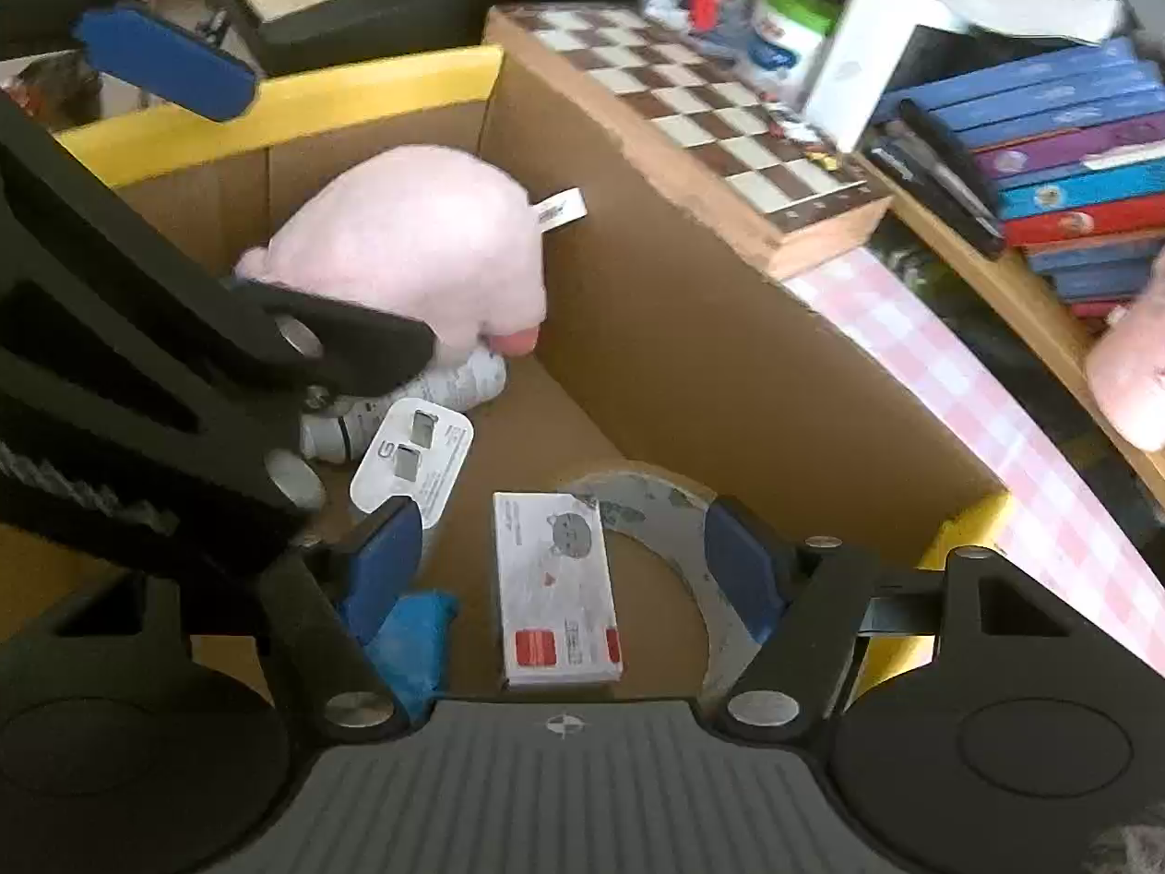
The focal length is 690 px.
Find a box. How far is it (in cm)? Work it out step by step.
Pixel: (556, 608)
Opposite edges: (498, 591), (610, 584)
Span in the image = √((610 - 498)² + (591 - 584)²) = 112 px
Real span ≈ 2.9 cm
Depth = focal length · real span / span in the image = 690 · 2.9 / 112 = 17.9 cm
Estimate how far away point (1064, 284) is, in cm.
39.5
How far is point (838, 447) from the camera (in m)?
0.184
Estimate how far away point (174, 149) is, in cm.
18.2
